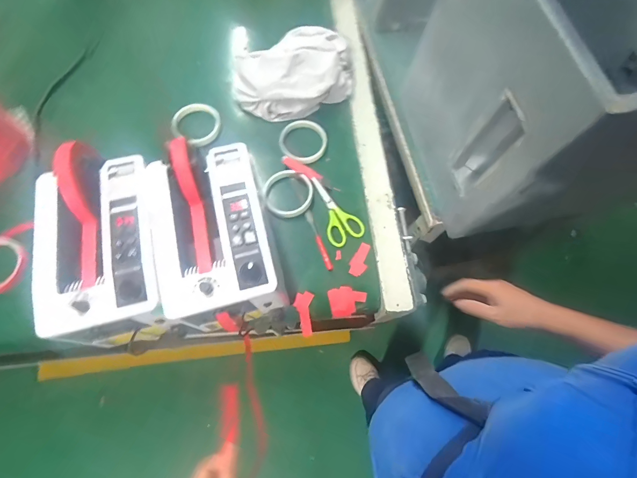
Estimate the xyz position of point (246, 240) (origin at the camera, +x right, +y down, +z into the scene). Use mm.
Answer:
(-86, 2, 402)

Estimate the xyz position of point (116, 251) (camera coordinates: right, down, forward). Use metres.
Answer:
(-0.238, 0.014, 0.394)

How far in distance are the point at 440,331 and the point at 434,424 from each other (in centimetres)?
88.9

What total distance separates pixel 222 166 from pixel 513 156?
1.176 ft

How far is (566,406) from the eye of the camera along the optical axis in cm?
22.5

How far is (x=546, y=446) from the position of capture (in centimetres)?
20.6

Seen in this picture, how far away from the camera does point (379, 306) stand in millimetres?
547

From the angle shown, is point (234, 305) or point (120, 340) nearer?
point (234, 305)

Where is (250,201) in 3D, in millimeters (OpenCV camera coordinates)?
(-87, -48, 427)

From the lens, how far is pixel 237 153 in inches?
17.80

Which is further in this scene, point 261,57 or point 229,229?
point 261,57

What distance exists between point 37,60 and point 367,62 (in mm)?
696

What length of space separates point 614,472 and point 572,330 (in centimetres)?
25.6

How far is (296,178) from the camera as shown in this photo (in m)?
0.589

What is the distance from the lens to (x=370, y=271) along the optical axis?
54.8 cm

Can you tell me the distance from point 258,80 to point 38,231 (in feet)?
1.368

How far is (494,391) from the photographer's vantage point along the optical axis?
14.95 inches

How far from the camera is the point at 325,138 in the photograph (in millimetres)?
621

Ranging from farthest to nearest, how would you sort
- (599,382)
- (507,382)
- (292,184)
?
(292,184), (507,382), (599,382)

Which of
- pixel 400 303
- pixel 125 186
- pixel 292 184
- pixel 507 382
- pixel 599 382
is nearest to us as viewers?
pixel 599 382

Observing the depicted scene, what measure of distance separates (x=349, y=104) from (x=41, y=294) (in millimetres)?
553

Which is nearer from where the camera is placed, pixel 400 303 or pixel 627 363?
pixel 627 363

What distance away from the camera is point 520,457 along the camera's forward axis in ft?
0.693
